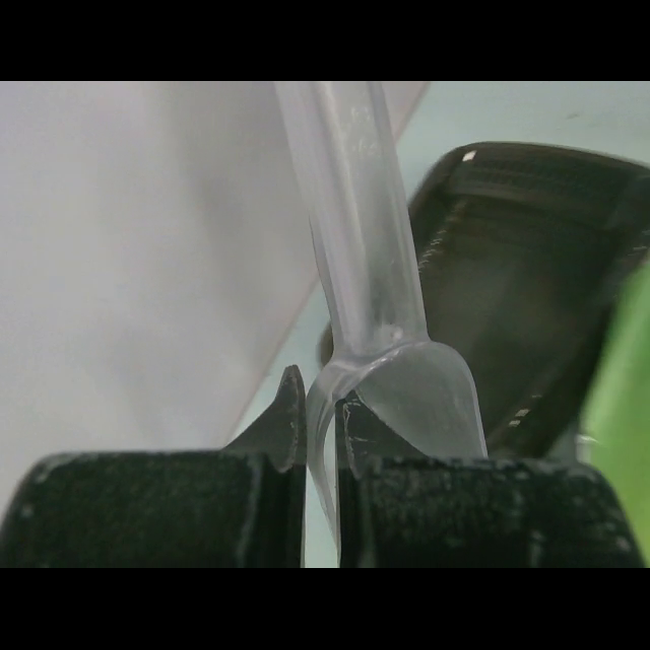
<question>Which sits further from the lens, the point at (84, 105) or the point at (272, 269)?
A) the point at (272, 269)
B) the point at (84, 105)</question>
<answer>A) the point at (272, 269)</answer>
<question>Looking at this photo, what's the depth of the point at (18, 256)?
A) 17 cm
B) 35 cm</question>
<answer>B) 35 cm</answer>
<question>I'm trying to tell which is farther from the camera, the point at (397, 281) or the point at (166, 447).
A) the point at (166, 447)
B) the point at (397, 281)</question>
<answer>A) the point at (166, 447)</answer>
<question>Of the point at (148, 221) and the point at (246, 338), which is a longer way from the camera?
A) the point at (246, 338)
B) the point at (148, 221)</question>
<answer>A) the point at (246, 338)</answer>
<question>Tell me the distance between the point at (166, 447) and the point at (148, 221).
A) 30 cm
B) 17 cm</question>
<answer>A) 30 cm</answer>
